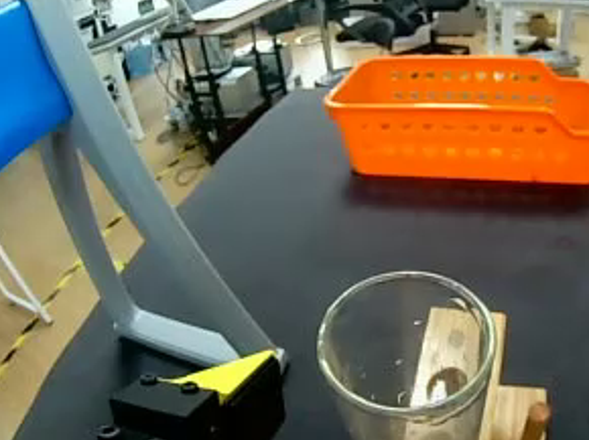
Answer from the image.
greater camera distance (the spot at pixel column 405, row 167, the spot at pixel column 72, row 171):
the spot at pixel column 405, row 167
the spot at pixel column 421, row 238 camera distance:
35.7 cm
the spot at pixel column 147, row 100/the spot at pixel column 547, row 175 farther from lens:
the spot at pixel column 147, row 100
